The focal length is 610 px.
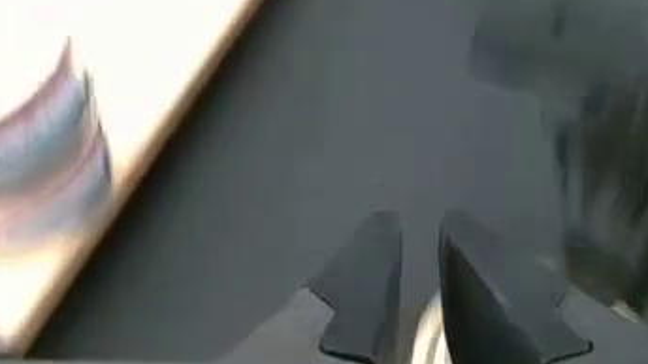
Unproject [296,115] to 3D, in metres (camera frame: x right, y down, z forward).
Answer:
(-0.016, -0.039, 0.360)

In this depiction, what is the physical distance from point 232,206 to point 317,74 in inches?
4.13

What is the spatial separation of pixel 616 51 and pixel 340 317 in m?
0.112

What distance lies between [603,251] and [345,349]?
0.169 meters

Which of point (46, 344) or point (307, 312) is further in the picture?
point (46, 344)

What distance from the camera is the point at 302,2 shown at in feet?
1.360

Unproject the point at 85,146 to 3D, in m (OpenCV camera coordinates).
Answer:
(-0.093, -0.014, 0.243)

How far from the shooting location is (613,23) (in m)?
0.144

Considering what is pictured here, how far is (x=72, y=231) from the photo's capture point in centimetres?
26.5

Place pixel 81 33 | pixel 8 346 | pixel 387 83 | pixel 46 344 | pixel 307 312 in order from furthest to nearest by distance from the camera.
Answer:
1. pixel 387 83
2. pixel 81 33
3. pixel 46 344
4. pixel 8 346
5. pixel 307 312

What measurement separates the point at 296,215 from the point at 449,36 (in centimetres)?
17.0

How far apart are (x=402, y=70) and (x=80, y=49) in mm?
188

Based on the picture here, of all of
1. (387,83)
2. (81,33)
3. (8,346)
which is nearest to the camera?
(8,346)

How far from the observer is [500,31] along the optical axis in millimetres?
165

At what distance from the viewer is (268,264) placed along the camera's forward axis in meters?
0.309

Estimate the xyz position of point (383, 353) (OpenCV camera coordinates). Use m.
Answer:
(0.007, 0.020, 0.072)

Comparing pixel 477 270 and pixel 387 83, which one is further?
pixel 387 83

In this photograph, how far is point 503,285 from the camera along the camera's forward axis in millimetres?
75

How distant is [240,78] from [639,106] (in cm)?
27.0

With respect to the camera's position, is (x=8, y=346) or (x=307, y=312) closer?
(x=307, y=312)

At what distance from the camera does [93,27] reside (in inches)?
13.34

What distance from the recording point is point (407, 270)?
308 mm

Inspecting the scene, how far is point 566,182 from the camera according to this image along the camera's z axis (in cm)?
21.0
